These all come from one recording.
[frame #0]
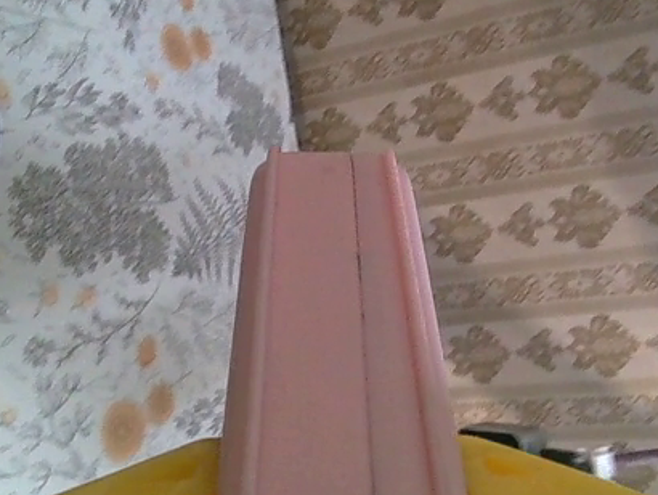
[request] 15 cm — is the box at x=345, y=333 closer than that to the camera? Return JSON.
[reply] {"value": true}
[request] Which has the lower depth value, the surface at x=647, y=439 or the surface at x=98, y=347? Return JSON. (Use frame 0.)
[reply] {"value": "surface at x=98, y=347"}
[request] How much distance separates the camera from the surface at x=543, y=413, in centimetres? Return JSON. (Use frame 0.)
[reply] {"value_cm": 70.7}
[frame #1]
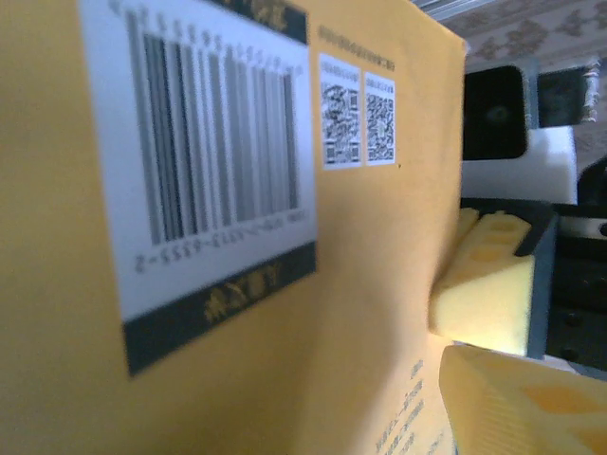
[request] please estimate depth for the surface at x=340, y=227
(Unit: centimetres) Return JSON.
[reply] {"value_cm": 7.3}
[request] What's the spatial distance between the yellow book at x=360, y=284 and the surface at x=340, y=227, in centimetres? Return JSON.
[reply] {"value_cm": 1.6}
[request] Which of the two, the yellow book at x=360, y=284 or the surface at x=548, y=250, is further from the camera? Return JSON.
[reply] {"value": "surface at x=548, y=250"}
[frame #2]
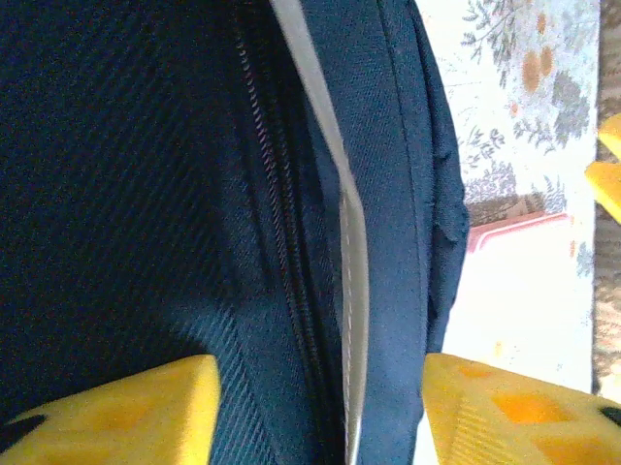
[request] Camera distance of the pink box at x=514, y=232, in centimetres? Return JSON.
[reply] {"value_cm": 38.9}
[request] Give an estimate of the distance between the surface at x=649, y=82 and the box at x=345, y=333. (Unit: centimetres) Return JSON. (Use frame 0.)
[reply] {"value_cm": 66.4}
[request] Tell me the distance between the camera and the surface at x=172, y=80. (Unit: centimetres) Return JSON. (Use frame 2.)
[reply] {"value_cm": 7.2}
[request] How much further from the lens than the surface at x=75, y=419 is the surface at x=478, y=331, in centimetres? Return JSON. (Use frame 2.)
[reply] {"value_cm": 29.6}
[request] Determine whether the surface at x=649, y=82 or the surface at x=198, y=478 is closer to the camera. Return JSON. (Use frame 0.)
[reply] {"value": "surface at x=198, y=478"}
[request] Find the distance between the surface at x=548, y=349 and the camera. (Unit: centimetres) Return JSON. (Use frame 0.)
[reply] {"value_cm": 69.8}
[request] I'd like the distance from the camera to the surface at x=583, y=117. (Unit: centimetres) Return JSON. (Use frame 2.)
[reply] {"value_cm": 49.0}
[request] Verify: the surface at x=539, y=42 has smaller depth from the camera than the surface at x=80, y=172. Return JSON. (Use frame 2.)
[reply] {"value": false}
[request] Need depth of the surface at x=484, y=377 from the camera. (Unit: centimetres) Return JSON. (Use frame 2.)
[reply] {"value_cm": 7.6}
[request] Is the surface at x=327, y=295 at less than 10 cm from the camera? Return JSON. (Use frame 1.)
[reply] {"value": true}
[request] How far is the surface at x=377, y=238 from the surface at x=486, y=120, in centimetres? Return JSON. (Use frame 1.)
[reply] {"value_cm": 11.6}
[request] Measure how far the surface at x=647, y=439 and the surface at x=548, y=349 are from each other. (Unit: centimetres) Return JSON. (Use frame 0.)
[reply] {"value_cm": 13.7}
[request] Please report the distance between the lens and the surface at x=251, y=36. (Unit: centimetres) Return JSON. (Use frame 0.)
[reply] {"value_cm": 64.5}
